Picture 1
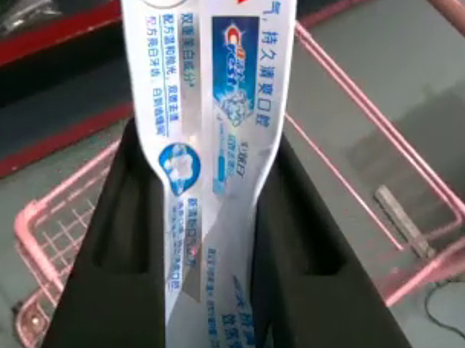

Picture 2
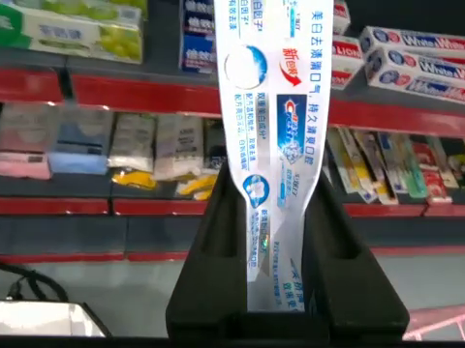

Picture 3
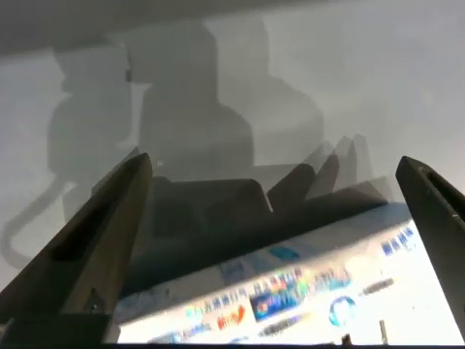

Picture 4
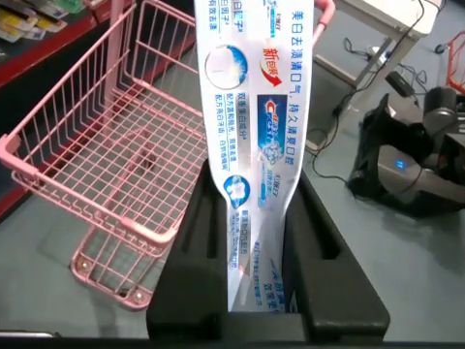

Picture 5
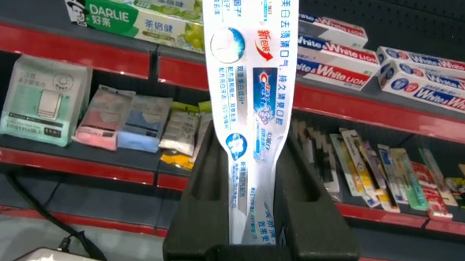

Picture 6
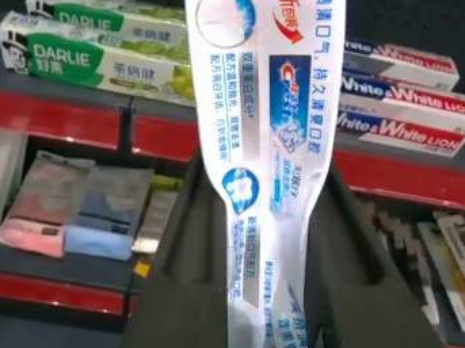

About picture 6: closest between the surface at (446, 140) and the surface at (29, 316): surface at (446, 140)
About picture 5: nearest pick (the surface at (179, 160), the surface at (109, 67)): surface at (109, 67)
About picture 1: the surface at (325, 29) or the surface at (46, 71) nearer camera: surface at (46, 71)
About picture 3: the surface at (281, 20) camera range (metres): 0.16
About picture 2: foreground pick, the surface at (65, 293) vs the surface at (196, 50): surface at (196, 50)
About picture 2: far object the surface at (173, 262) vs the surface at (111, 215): surface at (173, 262)
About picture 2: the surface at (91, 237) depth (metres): 1.06
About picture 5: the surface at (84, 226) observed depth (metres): 1.02
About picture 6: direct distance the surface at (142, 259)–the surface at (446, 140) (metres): 0.55
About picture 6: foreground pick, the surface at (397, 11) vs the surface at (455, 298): surface at (397, 11)
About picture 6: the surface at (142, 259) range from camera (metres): 0.81
